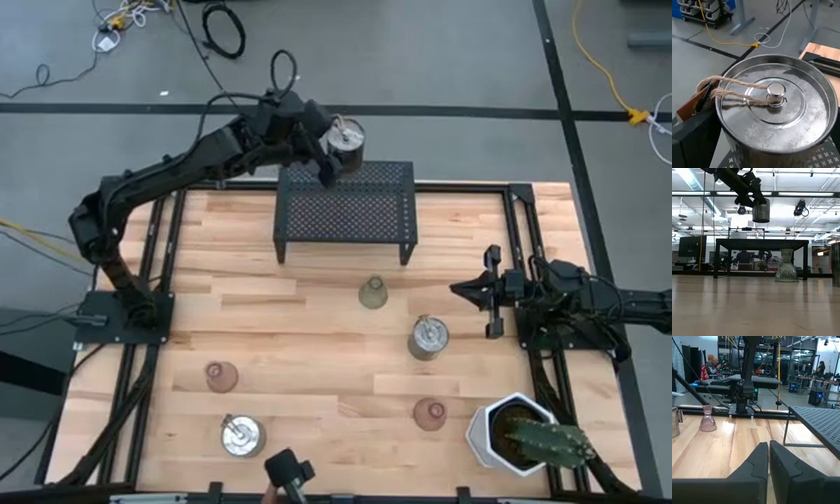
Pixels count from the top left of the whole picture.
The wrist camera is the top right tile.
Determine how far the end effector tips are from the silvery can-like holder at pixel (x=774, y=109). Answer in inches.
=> 0.6in
